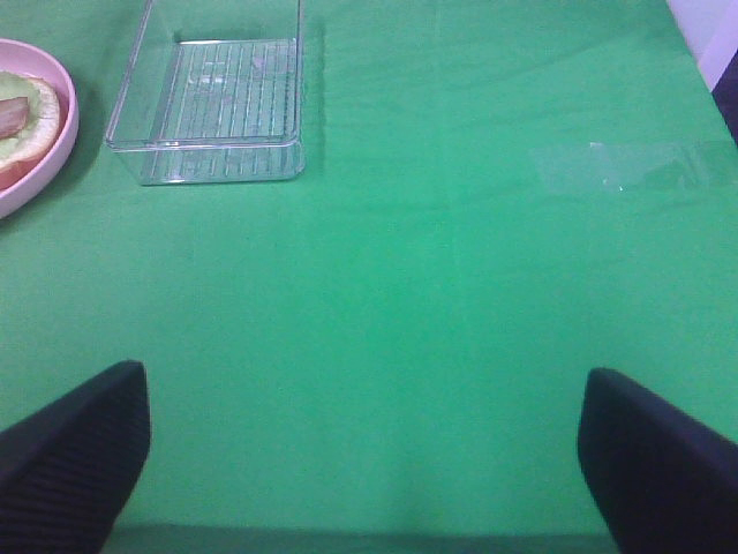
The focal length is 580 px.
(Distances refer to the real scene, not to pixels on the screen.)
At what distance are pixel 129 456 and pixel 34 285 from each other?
1.075 feet

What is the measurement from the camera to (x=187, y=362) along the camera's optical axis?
0.353 meters

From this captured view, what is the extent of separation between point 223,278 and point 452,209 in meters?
0.168

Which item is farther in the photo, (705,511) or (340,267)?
(340,267)

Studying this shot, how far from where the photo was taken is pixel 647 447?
0.098 meters

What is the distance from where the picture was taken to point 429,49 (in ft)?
1.704

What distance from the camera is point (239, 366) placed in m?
0.351

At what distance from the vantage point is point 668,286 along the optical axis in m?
0.376

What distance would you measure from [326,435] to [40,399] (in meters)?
0.170

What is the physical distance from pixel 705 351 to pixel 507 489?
0.494 ft

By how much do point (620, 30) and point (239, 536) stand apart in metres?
0.511

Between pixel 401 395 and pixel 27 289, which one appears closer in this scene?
pixel 401 395

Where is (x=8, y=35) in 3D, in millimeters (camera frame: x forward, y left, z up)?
(538, 334, 205)

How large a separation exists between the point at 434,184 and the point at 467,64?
144 millimetres

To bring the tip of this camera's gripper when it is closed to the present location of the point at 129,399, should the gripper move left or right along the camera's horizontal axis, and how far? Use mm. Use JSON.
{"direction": "left", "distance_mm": 45}

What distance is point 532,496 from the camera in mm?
308

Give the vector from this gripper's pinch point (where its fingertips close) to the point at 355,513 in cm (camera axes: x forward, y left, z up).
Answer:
(18.5, 0.7, -10.3)

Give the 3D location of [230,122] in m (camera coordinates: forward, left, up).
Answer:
(0.470, 0.113, 0.109)

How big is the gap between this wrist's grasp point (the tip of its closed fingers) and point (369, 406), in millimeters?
222

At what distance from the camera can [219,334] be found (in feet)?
1.192

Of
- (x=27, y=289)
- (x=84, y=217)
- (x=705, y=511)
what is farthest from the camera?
(x=84, y=217)

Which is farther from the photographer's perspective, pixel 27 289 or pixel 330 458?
pixel 27 289

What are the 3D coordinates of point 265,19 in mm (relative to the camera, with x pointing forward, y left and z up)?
(549, 98, 225)

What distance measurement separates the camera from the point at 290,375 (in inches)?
13.66

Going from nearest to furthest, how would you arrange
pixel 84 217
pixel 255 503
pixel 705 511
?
pixel 705 511, pixel 255 503, pixel 84 217

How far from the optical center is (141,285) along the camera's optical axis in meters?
0.385

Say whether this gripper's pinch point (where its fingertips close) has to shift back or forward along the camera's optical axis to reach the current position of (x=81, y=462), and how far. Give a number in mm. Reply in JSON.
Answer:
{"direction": "back", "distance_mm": 27}
